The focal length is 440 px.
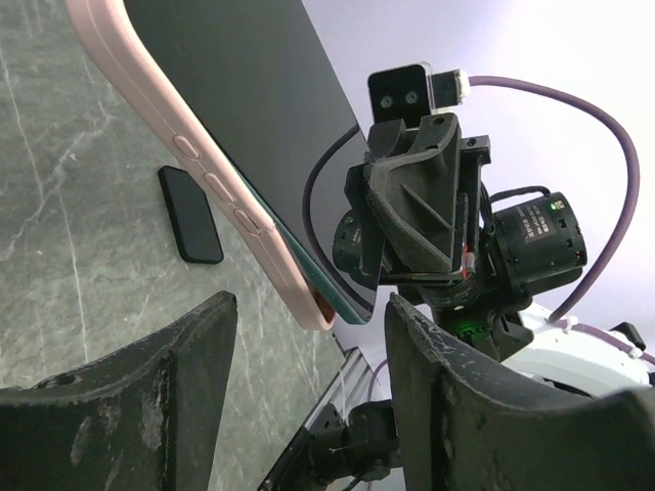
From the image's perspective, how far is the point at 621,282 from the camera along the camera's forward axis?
0.730m

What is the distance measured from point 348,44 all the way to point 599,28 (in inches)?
15.30

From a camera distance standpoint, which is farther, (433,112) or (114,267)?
(114,267)

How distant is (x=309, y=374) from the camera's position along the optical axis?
0.717 metres

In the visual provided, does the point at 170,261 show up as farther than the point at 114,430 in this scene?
Yes

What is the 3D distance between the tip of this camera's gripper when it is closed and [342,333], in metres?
0.754

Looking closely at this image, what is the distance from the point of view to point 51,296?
42.2cm

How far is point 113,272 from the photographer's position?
493mm

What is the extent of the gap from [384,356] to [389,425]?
13.08 inches

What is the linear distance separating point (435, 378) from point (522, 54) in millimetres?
750

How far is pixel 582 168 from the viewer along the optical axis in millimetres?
699

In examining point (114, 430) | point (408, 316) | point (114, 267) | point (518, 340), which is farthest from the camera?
point (114, 267)

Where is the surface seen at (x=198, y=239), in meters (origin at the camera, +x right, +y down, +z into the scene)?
(-0.182, -0.008, 0.621)

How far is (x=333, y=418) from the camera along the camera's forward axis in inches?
27.77

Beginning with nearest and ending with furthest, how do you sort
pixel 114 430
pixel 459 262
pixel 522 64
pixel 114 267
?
pixel 114 430 < pixel 459 262 < pixel 114 267 < pixel 522 64

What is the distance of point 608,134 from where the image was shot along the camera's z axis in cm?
67.9

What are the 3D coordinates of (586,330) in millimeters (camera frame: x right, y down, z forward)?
(249, 82, 420)

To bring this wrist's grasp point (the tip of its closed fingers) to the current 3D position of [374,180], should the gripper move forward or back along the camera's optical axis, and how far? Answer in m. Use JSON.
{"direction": "forward", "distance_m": 0.028}

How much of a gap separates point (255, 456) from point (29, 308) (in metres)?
0.310

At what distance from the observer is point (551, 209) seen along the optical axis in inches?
11.88

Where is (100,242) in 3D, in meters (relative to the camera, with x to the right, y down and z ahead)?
(-0.256, -0.003, 0.497)

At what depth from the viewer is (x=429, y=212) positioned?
22.4 centimetres

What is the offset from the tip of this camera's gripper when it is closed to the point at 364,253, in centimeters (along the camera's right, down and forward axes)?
(2.4, -1.5, 6.5)

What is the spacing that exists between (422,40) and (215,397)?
2.442ft

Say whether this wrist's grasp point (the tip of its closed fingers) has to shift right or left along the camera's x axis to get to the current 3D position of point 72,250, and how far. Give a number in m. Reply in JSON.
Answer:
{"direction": "left", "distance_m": 0.263}

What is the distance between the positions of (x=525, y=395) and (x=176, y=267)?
560mm

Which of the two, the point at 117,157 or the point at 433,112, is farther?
the point at 117,157
